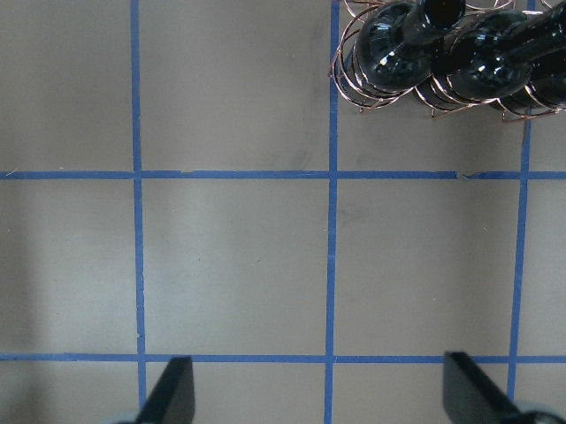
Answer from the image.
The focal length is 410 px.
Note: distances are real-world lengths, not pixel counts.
[request] How much is the distance from the spot at x=266, y=85 to the spot at x=354, y=168?
[reply] Roughly 14.8 centimeters.
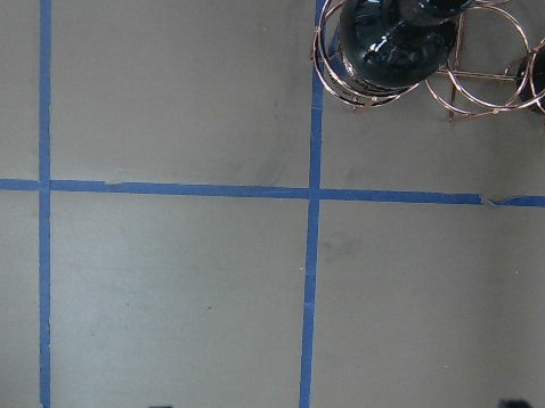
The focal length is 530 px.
[request] How much is the distance from the spot at x=464, y=70 to the spot at x=41, y=259?
[reply] Roughly 42.1 centimeters.
